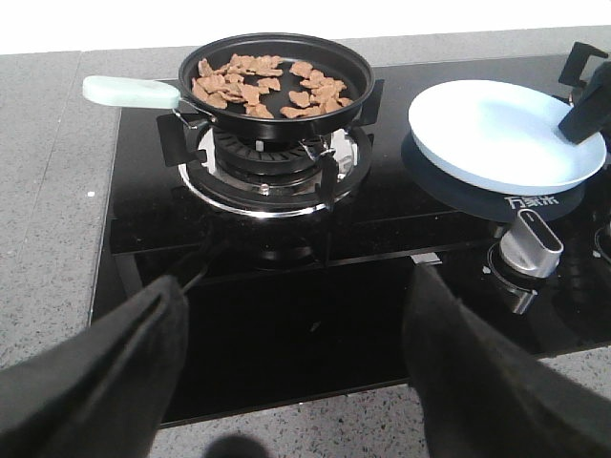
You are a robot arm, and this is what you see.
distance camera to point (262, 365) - 294 mm
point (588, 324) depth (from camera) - 325 mm
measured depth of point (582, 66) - 554 mm
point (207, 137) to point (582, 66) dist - 445 mm
